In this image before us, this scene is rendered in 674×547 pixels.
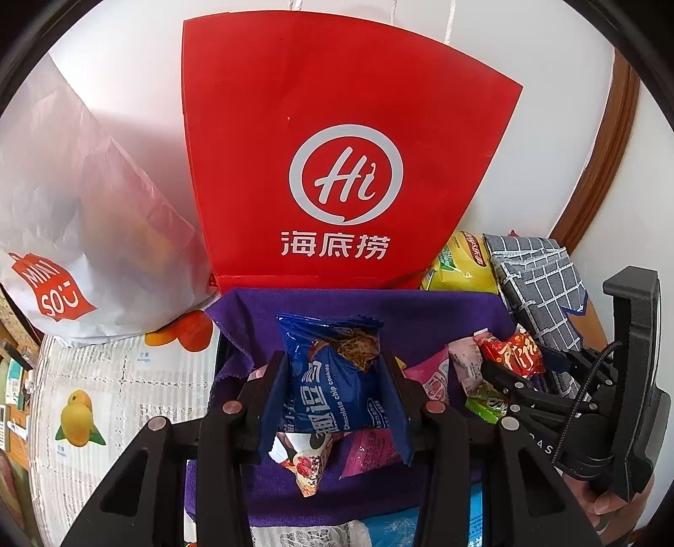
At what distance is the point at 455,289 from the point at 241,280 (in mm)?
248

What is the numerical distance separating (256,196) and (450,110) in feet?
0.502

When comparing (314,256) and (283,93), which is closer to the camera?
(283,93)

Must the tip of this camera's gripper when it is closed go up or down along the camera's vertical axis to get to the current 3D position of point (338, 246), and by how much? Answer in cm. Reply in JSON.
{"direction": "up", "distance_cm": 7.5}

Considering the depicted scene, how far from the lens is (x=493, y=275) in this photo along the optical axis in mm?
329

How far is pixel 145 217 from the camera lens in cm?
16.9

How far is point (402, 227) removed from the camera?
21.4cm

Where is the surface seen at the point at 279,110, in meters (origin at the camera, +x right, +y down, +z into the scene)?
(-0.032, -0.110, 0.127)

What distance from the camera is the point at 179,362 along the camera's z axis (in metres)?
0.219

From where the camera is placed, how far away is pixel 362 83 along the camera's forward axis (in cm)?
11.8

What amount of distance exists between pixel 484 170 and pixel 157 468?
257 millimetres

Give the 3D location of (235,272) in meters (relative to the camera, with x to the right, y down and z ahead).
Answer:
(-0.091, -0.019, 0.232)

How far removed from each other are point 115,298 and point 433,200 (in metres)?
0.280

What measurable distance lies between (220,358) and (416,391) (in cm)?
17.1

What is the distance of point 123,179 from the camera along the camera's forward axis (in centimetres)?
14.1

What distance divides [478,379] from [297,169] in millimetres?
258

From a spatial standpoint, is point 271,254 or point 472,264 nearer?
point 271,254

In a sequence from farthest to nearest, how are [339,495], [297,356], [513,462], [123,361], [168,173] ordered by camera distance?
[168,173]
[123,361]
[339,495]
[297,356]
[513,462]

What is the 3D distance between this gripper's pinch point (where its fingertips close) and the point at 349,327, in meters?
0.022

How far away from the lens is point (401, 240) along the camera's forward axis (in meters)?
0.226

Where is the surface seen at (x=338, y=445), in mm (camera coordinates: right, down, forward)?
(5, 125, 185)

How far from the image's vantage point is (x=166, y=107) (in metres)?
0.176

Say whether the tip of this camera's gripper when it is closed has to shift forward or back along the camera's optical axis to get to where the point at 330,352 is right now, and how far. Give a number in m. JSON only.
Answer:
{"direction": "back", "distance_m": 0.019}

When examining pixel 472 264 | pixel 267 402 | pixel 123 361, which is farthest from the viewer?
pixel 472 264

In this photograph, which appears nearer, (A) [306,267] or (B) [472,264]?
(A) [306,267]

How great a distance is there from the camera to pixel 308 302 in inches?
10.09

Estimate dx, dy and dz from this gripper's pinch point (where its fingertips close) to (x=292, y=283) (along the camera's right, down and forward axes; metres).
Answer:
(-0.039, -0.043, 0.122)
